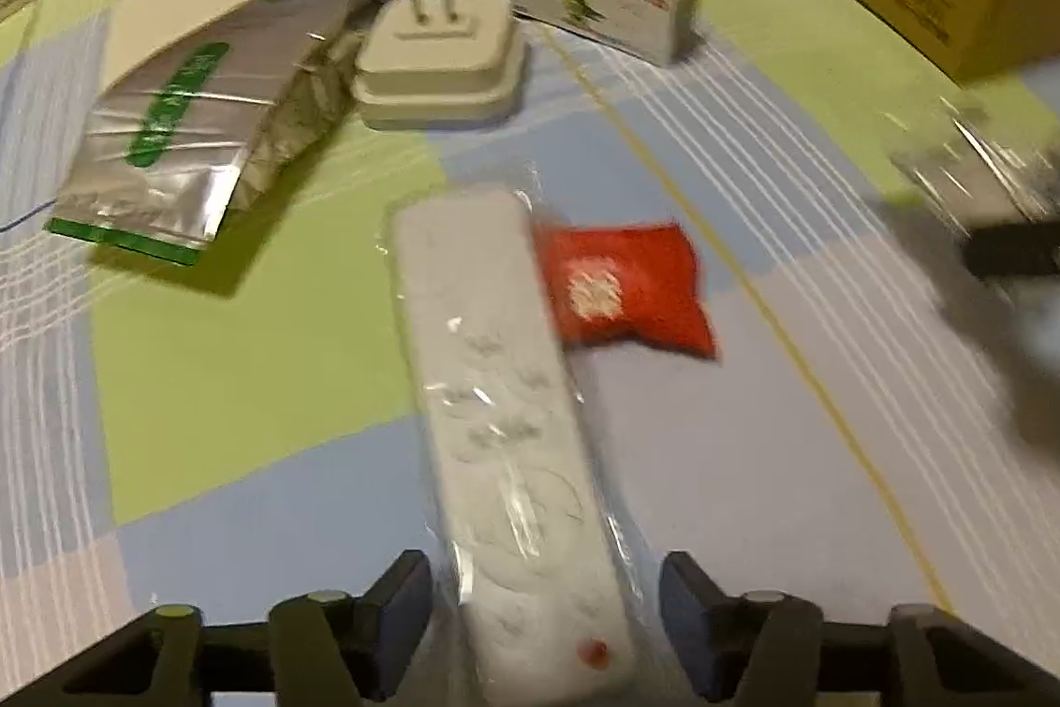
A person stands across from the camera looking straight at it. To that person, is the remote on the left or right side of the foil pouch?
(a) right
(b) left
b
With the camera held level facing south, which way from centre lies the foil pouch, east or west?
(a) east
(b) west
a
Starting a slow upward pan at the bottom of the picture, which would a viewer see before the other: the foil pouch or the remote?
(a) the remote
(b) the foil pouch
a
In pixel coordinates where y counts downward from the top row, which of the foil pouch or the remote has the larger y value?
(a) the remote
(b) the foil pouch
a
